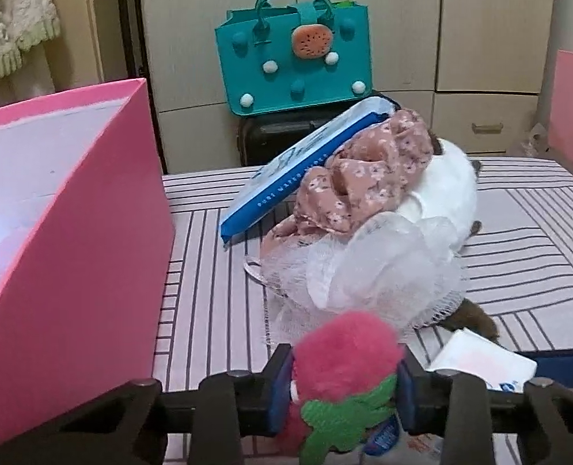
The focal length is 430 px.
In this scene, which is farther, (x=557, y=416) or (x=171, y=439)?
(x=171, y=439)

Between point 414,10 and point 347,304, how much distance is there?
0.96 metres

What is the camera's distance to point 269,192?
0.816 feet

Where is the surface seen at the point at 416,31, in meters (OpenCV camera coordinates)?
(0.301, -0.493, 0.930)

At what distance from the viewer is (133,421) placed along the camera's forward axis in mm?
79

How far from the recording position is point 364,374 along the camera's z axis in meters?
0.13

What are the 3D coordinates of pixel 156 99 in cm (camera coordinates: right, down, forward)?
(-31.5, -31.7, 96.6)

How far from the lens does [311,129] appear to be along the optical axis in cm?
82.3

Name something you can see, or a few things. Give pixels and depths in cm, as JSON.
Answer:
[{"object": "fluffy pink strawberry plush", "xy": [345, 354], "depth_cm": 13.3}, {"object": "pink cardboard box", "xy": [64, 266], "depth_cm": 12.0}]

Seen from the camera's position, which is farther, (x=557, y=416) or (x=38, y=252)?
(x=38, y=252)

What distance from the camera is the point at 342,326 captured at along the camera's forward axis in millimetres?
141

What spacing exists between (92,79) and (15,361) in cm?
113.5

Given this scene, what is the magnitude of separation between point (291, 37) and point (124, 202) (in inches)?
26.49

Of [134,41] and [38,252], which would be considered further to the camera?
[134,41]

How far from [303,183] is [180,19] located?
0.83 m

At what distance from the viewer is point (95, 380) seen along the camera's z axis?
0.13 meters

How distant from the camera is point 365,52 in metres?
0.79

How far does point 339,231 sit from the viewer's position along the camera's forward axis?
0.18 m
